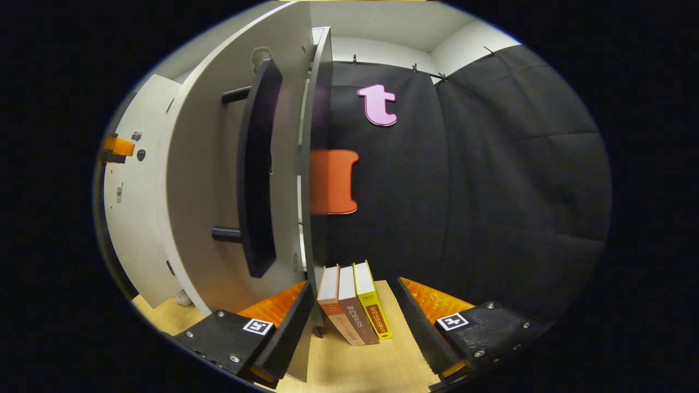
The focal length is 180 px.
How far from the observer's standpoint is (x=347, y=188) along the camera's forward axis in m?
0.70

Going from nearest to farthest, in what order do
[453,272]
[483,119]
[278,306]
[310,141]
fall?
1. [278,306]
2. [310,141]
3. [483,119]
4. [453,272]

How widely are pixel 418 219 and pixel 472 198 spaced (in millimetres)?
272

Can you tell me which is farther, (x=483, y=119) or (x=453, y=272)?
(x=453, y=272)

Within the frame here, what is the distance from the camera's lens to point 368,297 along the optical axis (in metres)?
0.32

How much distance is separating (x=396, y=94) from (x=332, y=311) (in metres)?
0.98

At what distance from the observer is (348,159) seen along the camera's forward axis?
0.69 meters

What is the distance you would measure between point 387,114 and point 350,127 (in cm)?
18.8

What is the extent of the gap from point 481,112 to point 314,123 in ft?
2.53

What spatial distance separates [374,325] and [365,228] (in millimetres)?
442

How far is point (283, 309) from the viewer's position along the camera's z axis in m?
0.09

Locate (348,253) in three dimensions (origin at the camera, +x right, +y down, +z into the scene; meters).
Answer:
(-0.008, 0.259, 0.724)

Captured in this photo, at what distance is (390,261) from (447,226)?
32.5 centimetres

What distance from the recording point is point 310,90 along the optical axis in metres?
0.27

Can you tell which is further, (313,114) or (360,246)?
(360,246)

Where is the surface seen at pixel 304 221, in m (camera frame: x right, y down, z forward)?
(-0.079, 0.040, 0.296)

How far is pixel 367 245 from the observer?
2.367 feet

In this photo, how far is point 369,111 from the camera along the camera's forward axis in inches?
26.45

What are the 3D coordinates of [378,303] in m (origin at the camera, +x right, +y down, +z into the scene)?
(0.064, 0.265, 0.327)

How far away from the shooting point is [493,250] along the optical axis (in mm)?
509

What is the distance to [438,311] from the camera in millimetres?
75

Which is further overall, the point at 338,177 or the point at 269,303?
the point at 338,177

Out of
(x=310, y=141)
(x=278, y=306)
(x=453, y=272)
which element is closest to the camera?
(x=278, y=306)
